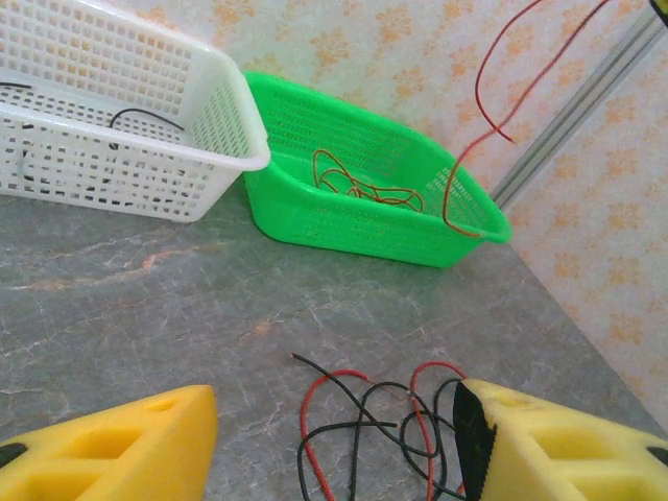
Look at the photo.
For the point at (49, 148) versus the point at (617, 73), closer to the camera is the point at (49, 148).
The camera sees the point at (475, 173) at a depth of 83 centimetres.
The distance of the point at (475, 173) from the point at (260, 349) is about 64 centimetres.
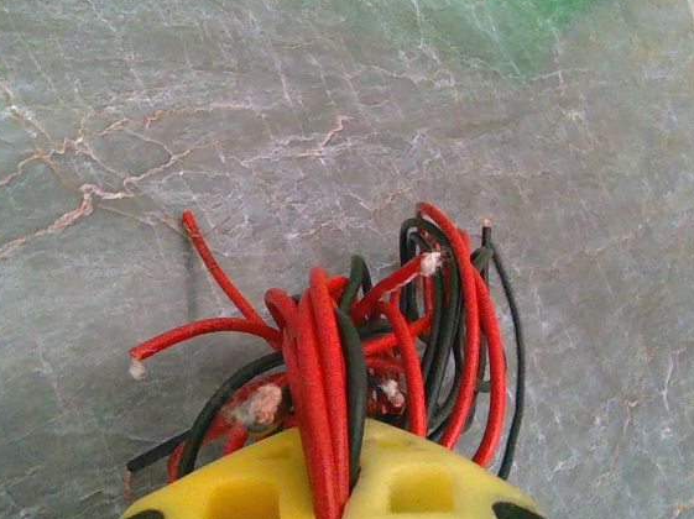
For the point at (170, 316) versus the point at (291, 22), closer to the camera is the point at (170, 316).
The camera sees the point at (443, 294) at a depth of 13 centimetres.
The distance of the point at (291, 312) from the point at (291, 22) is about 16 centimetres.
